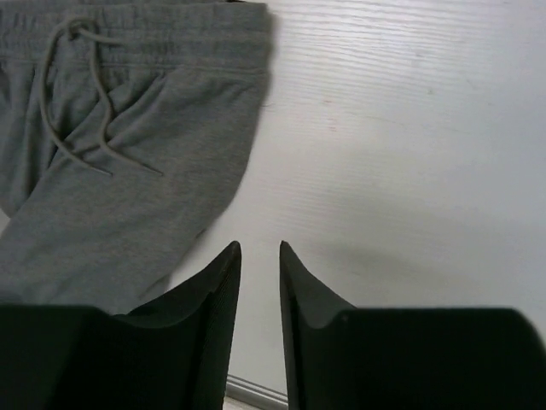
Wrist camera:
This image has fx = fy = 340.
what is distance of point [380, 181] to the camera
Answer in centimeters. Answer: 26.9 centimeters from the camera.
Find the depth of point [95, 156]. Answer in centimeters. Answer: Point [95, 156] sits about 32.6 centimeters away.
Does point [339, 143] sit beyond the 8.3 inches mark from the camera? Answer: Yes
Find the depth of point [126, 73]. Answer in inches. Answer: Roughly 12.1 inches from the viewpoint.
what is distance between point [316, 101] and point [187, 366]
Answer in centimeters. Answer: About 24.2 centimeters, straight-line.
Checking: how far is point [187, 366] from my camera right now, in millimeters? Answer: 66 millimeters, roughly.
